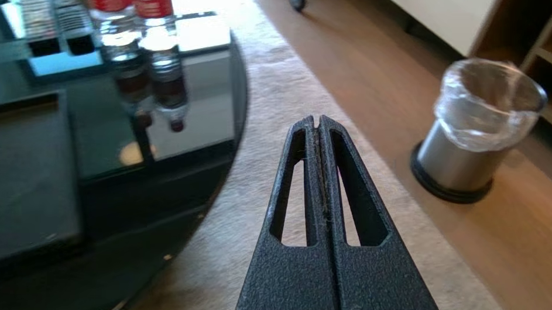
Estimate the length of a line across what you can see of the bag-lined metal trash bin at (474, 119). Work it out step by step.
Physical size: about 36.8 cm
Opposite edges: (426, 189), (512, 65)
Apparent size = sqrt((512 - 426)^2 + (189 - 65)^2) = 151 px
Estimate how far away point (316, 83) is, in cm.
132.0
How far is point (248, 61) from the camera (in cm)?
138.1
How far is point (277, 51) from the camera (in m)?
1.439
